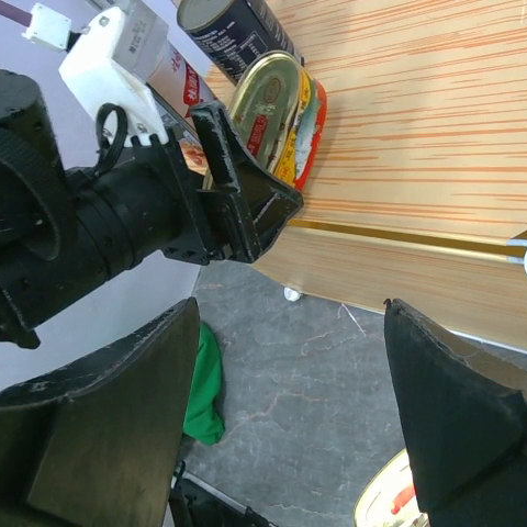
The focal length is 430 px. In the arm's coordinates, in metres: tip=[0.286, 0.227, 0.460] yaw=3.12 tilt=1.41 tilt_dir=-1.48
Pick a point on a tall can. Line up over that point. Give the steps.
Tall can: pixel (233, 32)
Going straight down, the gripper lands at: (420, 380)
Gap right in the picture: about -0.092 m
Gap up in the picture: about 0.292 m
Picture right, in the arm's axes = (cos(yaw), sin(yaw)) = (cos(3.12), sin(3.12)) = (-1.000, 0.022)
Picture up, in the arm's axes = (-sin(yaw), cos(yaw)) = (-0.022, -1.000)
Move = gap right * picture right + gap up * picture up = -0.092 * (-1.000, 0.022) + 0.292 * (-0.022, -1.000) = (0.086, -0.294) m
New position = tip + move = (0.286, 0.227) + (0.086, -0.294) = (0.372, -0.067) m
Length of the move = sqrt(0.086^2 + (-0.294)^2) = 0.306 m
Already lined up (within 0.02 m)? 0.306 >= 0.02, so no
